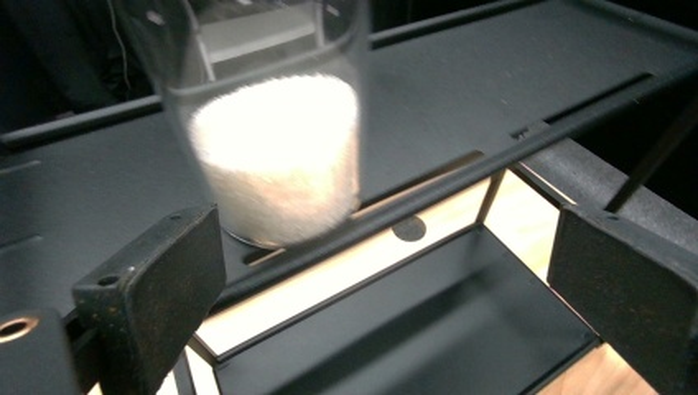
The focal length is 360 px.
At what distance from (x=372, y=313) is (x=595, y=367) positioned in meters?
0.235

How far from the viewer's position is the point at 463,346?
0.382 metres

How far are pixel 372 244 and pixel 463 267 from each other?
11.8 centimetres

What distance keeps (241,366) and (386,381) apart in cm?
15.1

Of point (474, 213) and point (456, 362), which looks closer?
point (456, 362)

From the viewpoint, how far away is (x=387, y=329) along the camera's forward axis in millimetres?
396

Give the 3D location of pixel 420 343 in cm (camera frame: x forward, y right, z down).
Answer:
(38.5, 7.7, 15.7)

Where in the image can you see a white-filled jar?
(275,155)

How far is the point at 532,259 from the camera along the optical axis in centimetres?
45.3

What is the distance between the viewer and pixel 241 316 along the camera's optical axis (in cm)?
41.4

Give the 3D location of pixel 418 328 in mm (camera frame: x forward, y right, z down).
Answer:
(396, 77, 145)

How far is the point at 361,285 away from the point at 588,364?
0.824 feet

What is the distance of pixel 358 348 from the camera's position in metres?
0.383

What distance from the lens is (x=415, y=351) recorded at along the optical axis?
1.245 ft

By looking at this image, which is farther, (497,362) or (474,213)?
(474,213)

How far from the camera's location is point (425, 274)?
17.38 inches

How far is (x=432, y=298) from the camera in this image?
420 millimetres
